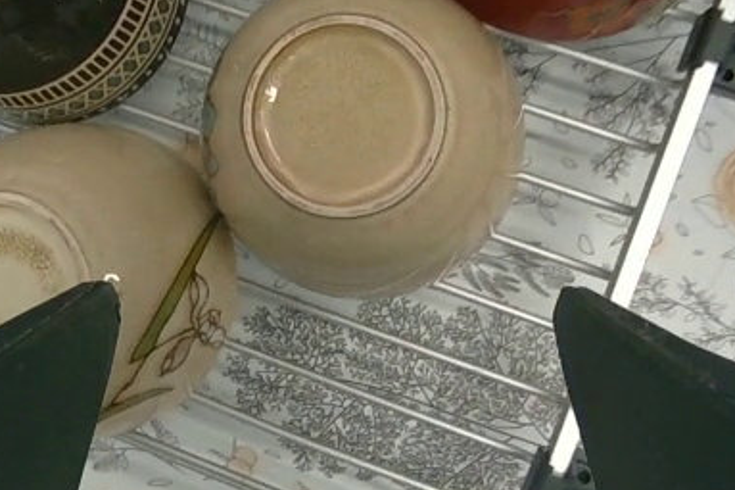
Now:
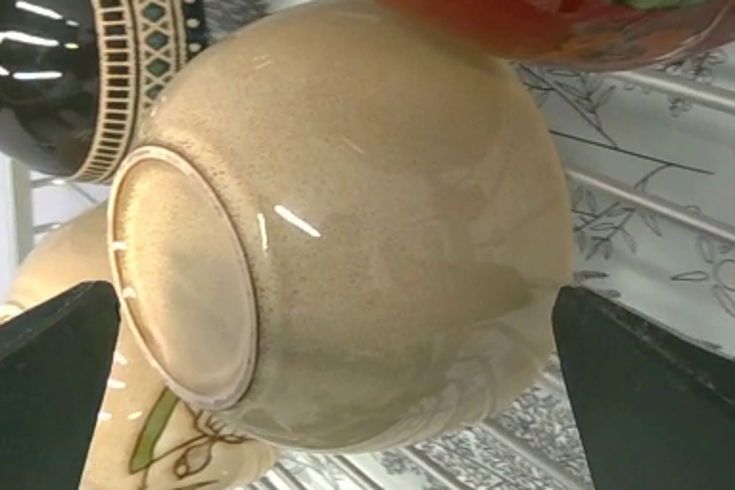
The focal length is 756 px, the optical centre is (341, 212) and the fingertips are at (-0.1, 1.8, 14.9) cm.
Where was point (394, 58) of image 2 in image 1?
[455, 8]
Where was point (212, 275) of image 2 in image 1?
[377, 114]
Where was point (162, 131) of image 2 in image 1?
[346, 9]
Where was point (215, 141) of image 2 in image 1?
[400, 18]
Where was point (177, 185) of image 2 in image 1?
[353, 47]
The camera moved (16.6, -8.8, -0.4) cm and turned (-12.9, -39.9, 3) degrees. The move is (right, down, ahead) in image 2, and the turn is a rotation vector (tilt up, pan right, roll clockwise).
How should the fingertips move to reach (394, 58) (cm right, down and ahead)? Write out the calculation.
In image 1: (455, 8)
Lens distortion: small
Without the rotation = (455, 8) rotated by (12.9, 39.9, -3) degrees = (1244, -399)
Parallax in x = 1244 - 394 = 850 px
Pixels from centre = 1244 - 341 = 903 px
Depth = (focal length × move right - pixels from centre × move ahead) / parallax = (756 × 16.6 - 903 × (-0.4)) / 850 = (12549.6 - (-361.2)) / 850 = 12910.8 / 850 = 15.2 cm
Right of the camera = (x - centre x) × depth / focal length = (394 - 341) × 15.2 / 756 = 1.1 cm
Down from the camera = (y - centre y) × depth / focal length = (58 - 212) × 15.2 / 756 = -3.1 cm
Offset = (right, down, depth) - fingertips = (1.1, -3.1, 15.2) - (-0.1, 1.8, 14.9) = (1.2, -4.9, 0.3) cm
Between the fingers? no
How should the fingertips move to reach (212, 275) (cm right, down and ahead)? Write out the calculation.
In image 1: (377, 114)
Lens distortion: small
Without the rotation = (377, 114) rotated by (12.9, 39.9, -3) degrees = (1055, -170)
Parallax in x = 1055 - 212 = 843 px
Pixels from centre = 1055 - 341 = 714 px
Depth = (focal length × move right - pixels from centre × move ahead) / parallax = (756 × 16.6 - 714 × (-0.4)) / 843 = (12549.6 - (-285.6)) / 843 = 12835.2 / 843 = 15.2 cm
Right of the camera = (x - centre x) × depth / focal length = (212 - 341) × 15.2 / 756 = -2.6 cm
Down from the camera = (y - centre y) × depth / focal length = (275 - 212) × 15.2 / 756 = 1.3 cm
Offset = (right, down, depth) - fingertips = (-2.6, 1.3, 15.2) - (-0.1, 1.8, 14.9) = (-2.5, -0.5, 0.3) cm
Between the fingers? maybe
